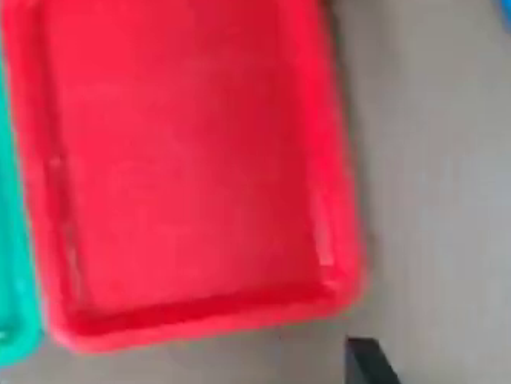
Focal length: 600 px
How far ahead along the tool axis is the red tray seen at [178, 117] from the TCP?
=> about 365 millimetres
